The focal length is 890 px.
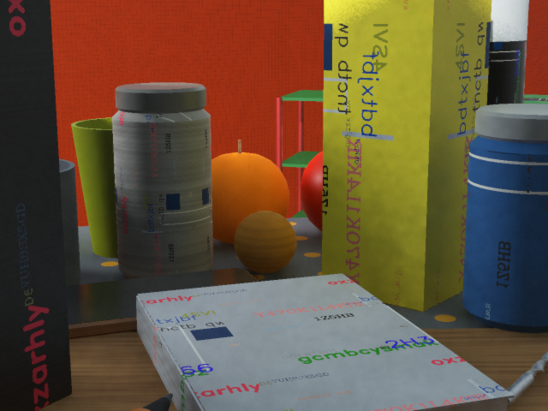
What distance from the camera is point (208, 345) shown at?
0.414m

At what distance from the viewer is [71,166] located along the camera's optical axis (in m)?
0.574

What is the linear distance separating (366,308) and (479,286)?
0.074 metres

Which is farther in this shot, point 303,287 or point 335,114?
point 335,114

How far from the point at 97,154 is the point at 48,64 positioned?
25.0 cm

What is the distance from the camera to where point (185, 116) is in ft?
1.851

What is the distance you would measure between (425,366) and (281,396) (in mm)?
71

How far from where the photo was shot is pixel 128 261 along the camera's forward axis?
22.99 inches

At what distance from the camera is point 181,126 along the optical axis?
561 mm

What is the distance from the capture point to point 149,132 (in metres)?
0.557

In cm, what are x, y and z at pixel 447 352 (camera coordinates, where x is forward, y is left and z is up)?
(40.6, -7.9, -6.7)

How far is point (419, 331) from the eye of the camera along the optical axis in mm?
432

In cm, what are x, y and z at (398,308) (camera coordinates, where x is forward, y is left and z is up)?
(53.9, -7.5, -6.2)

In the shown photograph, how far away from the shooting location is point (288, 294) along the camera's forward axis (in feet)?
1.605

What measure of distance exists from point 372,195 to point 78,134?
22.3 centimetres

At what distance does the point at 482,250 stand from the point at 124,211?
23.0 cm

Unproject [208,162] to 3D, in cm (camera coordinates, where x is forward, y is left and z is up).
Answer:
(58.5, 4.3, 2.8)

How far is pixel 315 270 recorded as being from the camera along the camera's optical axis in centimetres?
61.8

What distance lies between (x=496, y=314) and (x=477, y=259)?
32 mm
